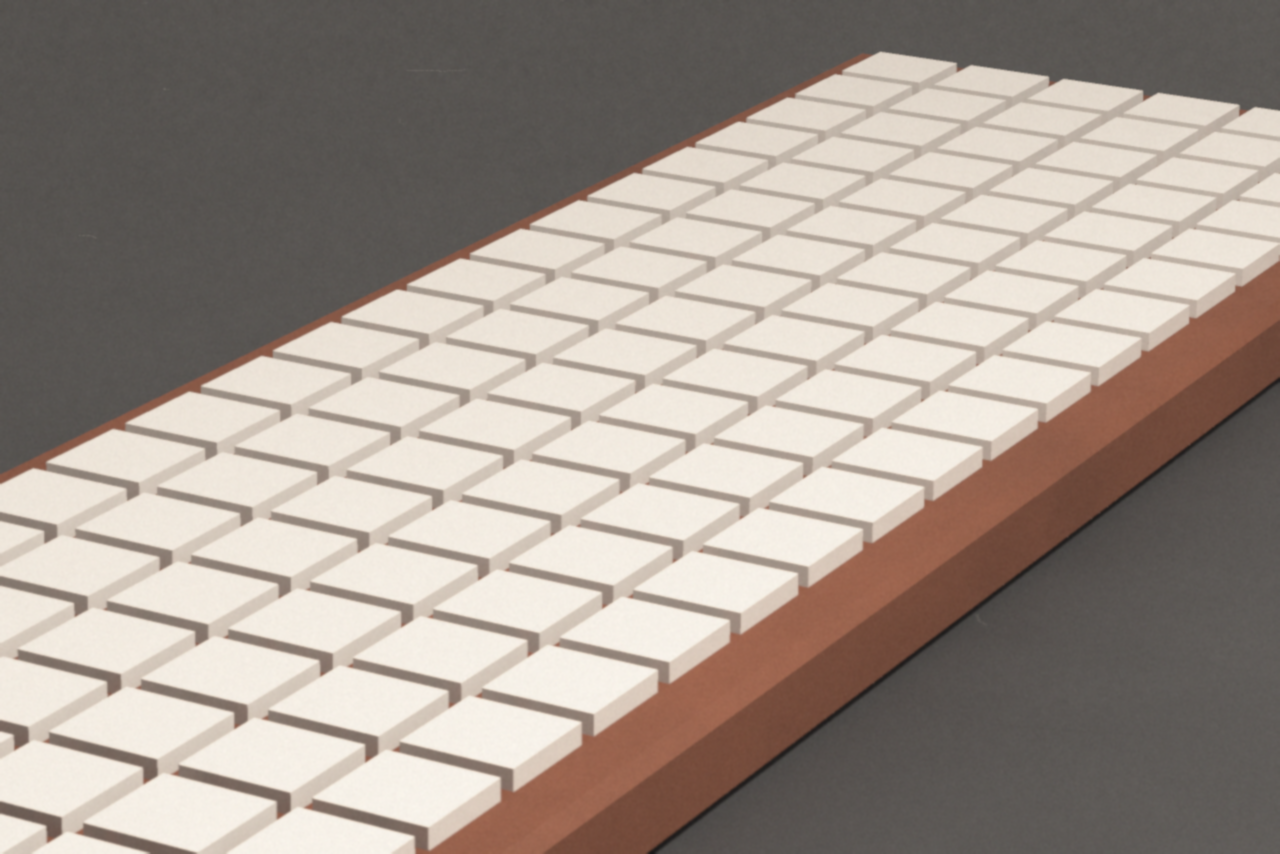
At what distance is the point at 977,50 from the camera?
0.90 meters

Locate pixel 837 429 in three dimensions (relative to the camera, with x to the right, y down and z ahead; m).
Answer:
(0.029, 0.000, 0.635)

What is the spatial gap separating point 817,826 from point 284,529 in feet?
0.30

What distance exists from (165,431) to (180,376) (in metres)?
0.08

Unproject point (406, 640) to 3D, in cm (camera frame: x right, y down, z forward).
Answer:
(-3.0, 2.7, 55.9)

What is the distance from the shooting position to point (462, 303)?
68.9 cm

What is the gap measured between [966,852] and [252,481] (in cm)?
12.7

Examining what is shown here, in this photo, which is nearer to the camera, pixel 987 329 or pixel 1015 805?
pixel 1015 805

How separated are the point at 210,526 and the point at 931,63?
0.887 feet

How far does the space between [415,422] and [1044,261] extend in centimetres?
12.5

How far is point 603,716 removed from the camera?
0.54 metres

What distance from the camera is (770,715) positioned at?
559 mm

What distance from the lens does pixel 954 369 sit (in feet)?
2.17

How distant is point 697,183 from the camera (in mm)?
755

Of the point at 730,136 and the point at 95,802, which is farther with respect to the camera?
the point at 730,136

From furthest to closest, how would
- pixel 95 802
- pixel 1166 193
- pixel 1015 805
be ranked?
pixel 1166 193, pixel 1015 805, pixel 95 802

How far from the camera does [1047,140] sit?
0.78 metres

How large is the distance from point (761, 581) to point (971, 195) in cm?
18.7

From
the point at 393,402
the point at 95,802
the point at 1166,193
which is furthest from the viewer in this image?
the point at 1166,193

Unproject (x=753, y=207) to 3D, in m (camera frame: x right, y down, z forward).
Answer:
(0.019, -0.037, 0.739)

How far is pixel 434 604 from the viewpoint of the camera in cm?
57.5

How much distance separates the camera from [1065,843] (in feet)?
1.78
